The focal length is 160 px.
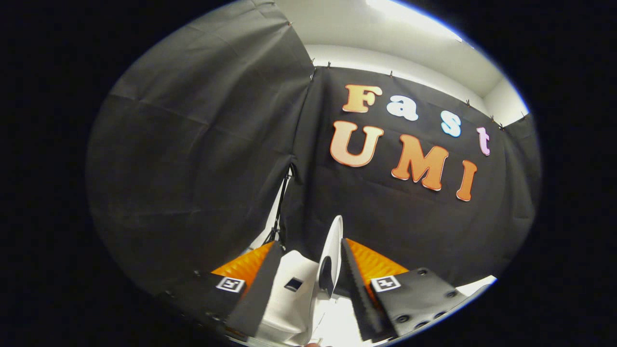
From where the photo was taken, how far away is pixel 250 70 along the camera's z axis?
54.6cm

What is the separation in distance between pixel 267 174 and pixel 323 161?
17.65 inches

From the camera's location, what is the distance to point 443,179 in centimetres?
81.0

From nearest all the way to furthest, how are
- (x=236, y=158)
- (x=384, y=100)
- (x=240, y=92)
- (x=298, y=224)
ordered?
(x=240, y=92), (x=236, y=158), (x=384, y=100), (x=298, y=224)

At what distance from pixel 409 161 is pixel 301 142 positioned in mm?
853

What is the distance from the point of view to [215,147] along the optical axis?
1.951 ft

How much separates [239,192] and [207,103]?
0.61 metres

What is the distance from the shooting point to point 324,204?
119.6 centimetres

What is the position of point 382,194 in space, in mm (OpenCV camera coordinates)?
(481, 152, 995)

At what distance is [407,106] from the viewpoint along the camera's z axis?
0.94 metres

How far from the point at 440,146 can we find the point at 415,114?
1.123 ft

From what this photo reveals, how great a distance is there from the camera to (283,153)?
3.926 ft

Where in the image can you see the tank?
(289, 289)

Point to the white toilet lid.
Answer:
[332,250]

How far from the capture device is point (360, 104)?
3.550 feet

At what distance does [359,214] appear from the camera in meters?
1.06

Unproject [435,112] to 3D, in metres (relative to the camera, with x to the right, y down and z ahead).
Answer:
(0.987, -0.585, 0.840)

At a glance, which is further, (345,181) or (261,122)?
(345,181)

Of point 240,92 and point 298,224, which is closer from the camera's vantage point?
point 240,92
